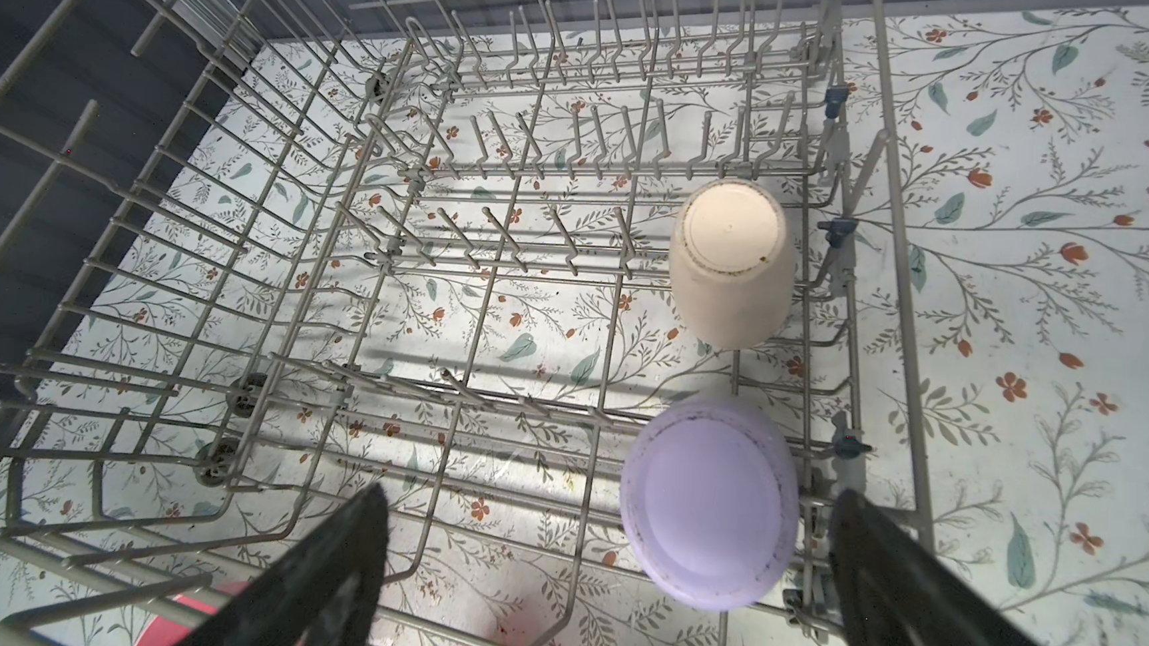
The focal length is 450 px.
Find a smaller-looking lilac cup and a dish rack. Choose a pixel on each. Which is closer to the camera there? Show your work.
Smaller-looking lilac cup: at (709, 502), depth ≈ 15.2 cm
Dish rack: at (540, 122), depth ≈ 48.1 cm
Compare the depths: 15.2 < 48.1
Closer to the camera: smaller-looking lilac cup
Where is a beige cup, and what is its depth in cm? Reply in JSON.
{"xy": [731, 269], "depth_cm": 20.7}
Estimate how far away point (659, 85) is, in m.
0.46
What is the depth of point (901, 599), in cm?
7.5
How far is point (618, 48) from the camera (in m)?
0.49
